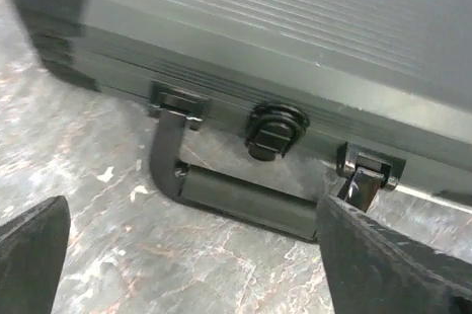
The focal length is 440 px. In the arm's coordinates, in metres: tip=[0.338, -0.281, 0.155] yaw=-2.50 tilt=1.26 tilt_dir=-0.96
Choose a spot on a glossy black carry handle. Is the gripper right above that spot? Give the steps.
Glossy black carry handle: pixel (202, 187)
Going straight down, the gripper lands at: (178, 263)
Error right in the image ≈ 0.013 m
Error up in the image ≈ 0.043 m
Image right, in the arm's axes = (cos(yaw), sin(yaw)) = (cos(-2.50), sin(-2.50)) = (-0.801, -0.598)
Image up, in the arm's axes = (-sin(yaw), cos(yaw)) = (0.598, -0.801)
Move = error right × image right + error up × image up = 0.013 × (-0.801, -0.598) + 0.043 × (0.598, -0.801) = (0.015, -0.042) m
New position = tip + move = (0.338, -0.281) + (0.015, -0.042) = (0.353, -0.323) m
Distance to move = √(0.015² + (-0.042)²) = 0.045 m
Lined up (within 0.02 m)? 0.045 ≥ 0.02, so no
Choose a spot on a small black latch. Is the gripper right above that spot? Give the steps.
Small black latch: pixel (279, 124)
Going straight down, the gripper lands at: (178, 263)
Error right in the image ≈ 0.053 m
Error up in the image ≈ 0.068 m
Image right, in the arm's axes = (cos(yaw), sin(yaw)) = (cos(-2.50), sin(-2.50)) = (-0.801, -0.598)
Image up, in the arm's axes = (-sin(yaw), cos(yaw)) = (0.598, -0.801)
Move = error right × image right + error up × image up = 0.053 × (-0.801, -0.598) + 0.068 × (0.598, -0.801) = (-0.002, -0.086) m
New position = tip + move = (0.338, -0.281) + (-0.002, -0.086) = (0.336, -0.367) m
Distance to move = √((-0.002)² + (-0.086)²) = 0.086 m
Lined up (within 0.02 m)? 0.086 ≥ 0.02, so no
